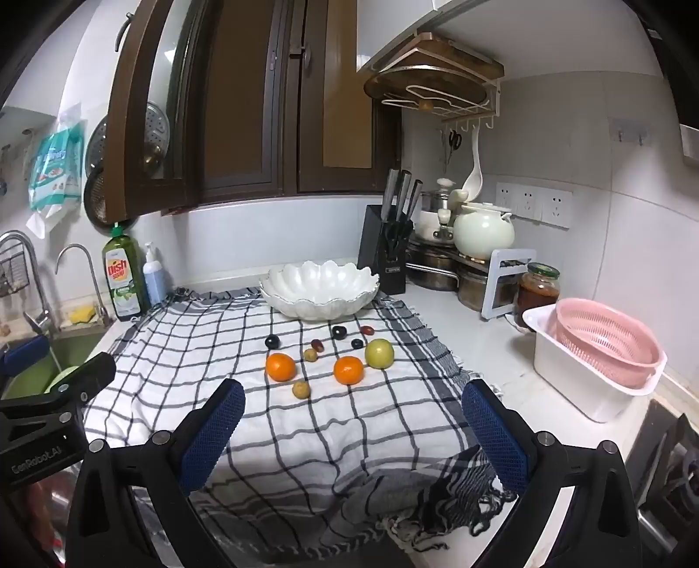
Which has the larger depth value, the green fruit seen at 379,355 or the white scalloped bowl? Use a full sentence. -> When the green fruit seen at 379,355 and the white scalloped bowl are compared by camera distance, the farther is the white scalloped bowl.
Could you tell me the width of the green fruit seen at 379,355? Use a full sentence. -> In reality, the green fruit seen at 379,355 is 46 millimeters wide.
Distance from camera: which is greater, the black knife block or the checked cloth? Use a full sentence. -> In terms of distance to the camera, between the black knife block and the checked cloth the larger belongs to the black knife block.
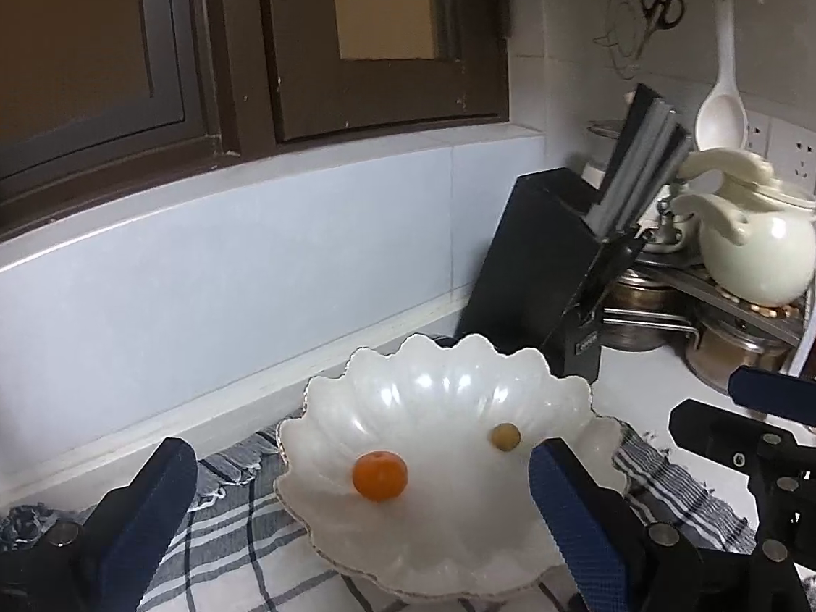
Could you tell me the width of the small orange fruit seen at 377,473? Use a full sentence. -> In reality, the small orange fruit seen at 377,473 is 45 millimeters wide.
